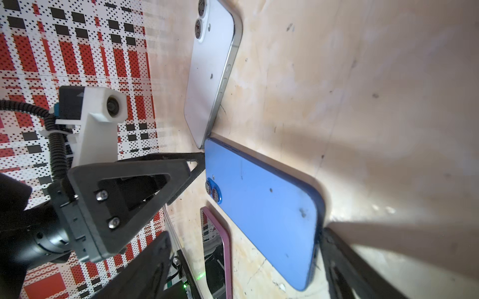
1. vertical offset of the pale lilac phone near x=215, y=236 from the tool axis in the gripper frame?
Down by 0.100 metres
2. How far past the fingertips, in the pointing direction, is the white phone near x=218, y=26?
0.105 metres
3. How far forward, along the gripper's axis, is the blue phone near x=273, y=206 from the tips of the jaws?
0.026 metres
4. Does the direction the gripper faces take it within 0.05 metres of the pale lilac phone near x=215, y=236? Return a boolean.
False
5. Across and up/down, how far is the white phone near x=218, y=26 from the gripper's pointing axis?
Left by 0.018 metres, then up by 0.108 metres
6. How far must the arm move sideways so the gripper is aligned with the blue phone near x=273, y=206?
Right by 0.023 metres
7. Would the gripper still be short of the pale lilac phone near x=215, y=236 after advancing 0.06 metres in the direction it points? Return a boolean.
True
